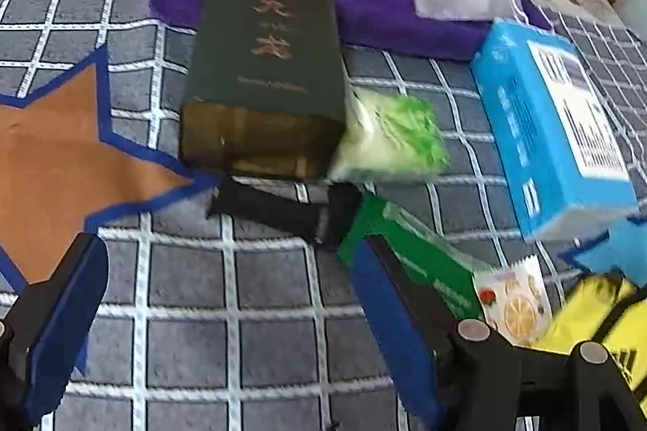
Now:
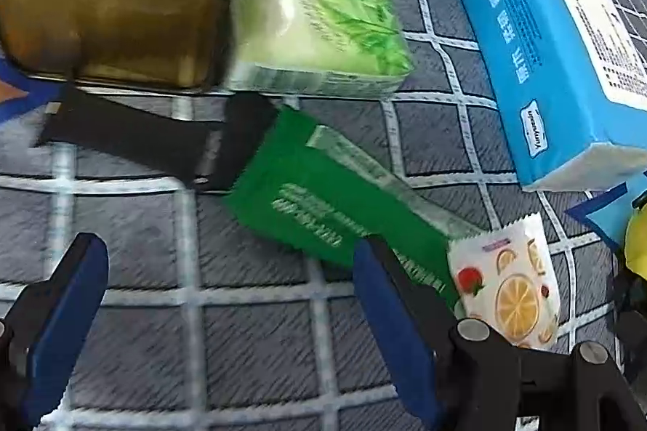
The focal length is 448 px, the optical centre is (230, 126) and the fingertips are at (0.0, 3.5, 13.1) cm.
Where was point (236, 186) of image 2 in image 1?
[342, 245]
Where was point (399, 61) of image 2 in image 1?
[440, 158]
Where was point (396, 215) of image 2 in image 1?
[439, 260]
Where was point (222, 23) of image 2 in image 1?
[334, 143]
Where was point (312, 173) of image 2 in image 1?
[388, 235]
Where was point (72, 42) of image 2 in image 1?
[221, 146]
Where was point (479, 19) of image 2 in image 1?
[494, 117]
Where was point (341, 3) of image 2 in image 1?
[401, 118]
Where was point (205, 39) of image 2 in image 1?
[316, 148]
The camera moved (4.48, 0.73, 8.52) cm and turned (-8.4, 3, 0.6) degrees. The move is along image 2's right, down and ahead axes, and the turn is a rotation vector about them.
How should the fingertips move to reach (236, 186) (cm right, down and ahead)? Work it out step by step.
Match in image 1: (342, 245)
Lens distortion: too large to triangulate
Depth by eye ≈ 14.3 cm
Right of the camera = (x - centre x) × depth / focal length = (236 - 230) × 14.3 / 448 = 0.2 cm
Down from the camera = (y - centre y) × depth / focal length = (186 - 126) × 14.3 / 448 = 1.9 cm
From the fingertips = (right, down, depth) - fingertips = (0.2, 1.9, 14.3) - (0.0, 3.5, 13.1) = (0.2, -1.6, 1.2) cm
Between the fingers? no
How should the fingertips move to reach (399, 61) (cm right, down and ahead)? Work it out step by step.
Match in image 1: (440, 158)
Lens distortion: too large to triangulate
Depth by eye ≈ 17.2 cm
Right of the camera ≈ 6.9 cm
Down from the camera ≈ -2.6 cm
From the fingertips = (right, down, depth) - fingertips = (6.9, -2.6, 17.2) - (0.0, 3.5, 13.1) = (6.9, -6.1, 4.1) cm
Between the fingers? no
